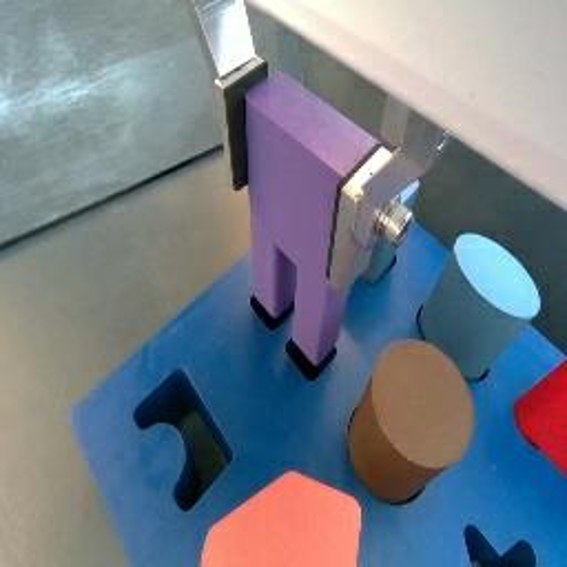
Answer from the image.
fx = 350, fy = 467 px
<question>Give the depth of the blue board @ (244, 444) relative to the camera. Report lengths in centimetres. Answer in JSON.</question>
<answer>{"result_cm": 17.7}</answer>
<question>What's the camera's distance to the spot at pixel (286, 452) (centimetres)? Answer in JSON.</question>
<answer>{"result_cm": 17.5}</answer>
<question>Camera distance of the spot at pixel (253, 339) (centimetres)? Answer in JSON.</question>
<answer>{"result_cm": 20.3}</answer>
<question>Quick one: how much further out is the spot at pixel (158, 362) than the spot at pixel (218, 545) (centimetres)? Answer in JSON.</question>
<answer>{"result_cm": 8.3}</answer>
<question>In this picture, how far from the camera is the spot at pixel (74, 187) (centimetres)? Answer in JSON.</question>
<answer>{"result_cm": 30.1}</answer>
